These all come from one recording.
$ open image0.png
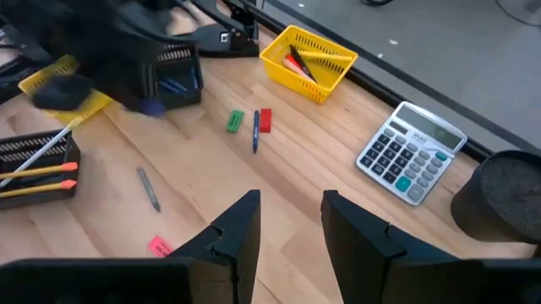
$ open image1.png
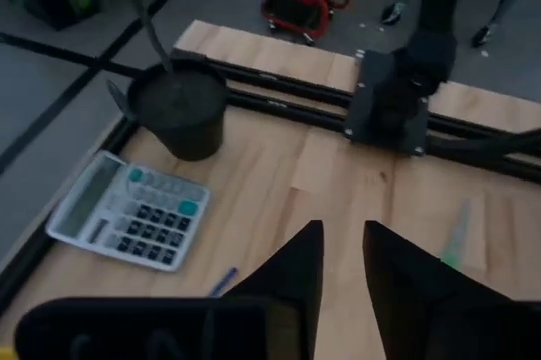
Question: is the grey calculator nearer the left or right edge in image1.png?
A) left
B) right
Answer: A) left

